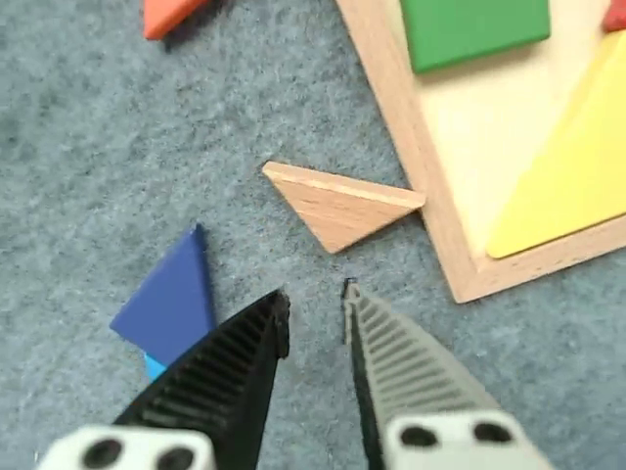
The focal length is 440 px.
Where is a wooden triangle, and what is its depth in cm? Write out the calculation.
Pixel: (342, 206)
Edge pixels: (329, 252), (345, 176)
Apparent size = √((345 - 329)² + (252 - 176)²) = 78 px
Physical size ≈ 2.5 cm
Distance from the camera = focal length · physical size / apparent size = 440 · 2.5 / 78 = 14.1 cm
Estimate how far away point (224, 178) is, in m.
0.141
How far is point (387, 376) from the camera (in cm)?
9.3
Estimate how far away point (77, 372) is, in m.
0.168
